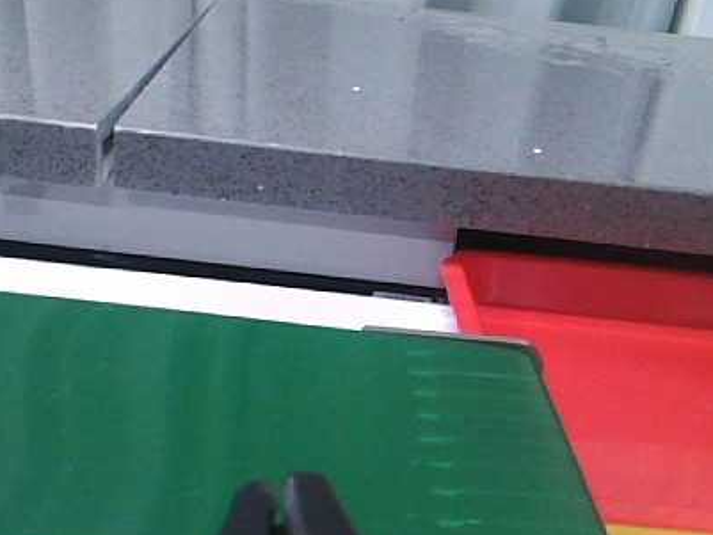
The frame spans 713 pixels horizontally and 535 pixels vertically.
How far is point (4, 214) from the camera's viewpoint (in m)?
0.54

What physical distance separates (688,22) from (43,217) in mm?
789

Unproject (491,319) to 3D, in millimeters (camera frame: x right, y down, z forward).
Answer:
(82, 32, 539)

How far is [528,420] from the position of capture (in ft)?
1.06

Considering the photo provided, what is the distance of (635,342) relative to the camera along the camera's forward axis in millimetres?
537

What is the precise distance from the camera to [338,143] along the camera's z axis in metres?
0.53

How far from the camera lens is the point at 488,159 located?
0.53 m

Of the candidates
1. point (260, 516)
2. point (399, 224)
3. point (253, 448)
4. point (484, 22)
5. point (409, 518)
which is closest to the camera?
point (260, 516)

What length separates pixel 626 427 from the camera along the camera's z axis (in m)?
0.46

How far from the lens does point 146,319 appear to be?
0.35 metres

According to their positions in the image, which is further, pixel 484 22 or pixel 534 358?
pixel 484 22

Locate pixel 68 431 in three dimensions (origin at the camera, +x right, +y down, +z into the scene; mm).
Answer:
(-96, 55, 283)

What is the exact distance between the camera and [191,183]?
515 millimetres

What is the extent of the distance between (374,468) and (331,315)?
0.802ft

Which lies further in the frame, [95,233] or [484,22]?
[484,22]

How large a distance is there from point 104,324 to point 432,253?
0.25 meters

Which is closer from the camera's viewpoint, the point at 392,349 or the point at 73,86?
the point at 392,349

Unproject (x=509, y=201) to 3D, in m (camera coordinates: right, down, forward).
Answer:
(0.088, -0.038, 0.516)

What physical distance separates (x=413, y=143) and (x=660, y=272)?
0.549 ft

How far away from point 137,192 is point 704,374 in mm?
347

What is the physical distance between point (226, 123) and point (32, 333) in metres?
0.23

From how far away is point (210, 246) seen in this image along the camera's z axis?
550 millimetres

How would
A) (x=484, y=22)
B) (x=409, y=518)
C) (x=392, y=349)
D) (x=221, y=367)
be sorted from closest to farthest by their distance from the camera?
1. (x=409, y=518)
2. (x=221, y=367)
3. (x=392, y=349)
4. (x=484, y=22)
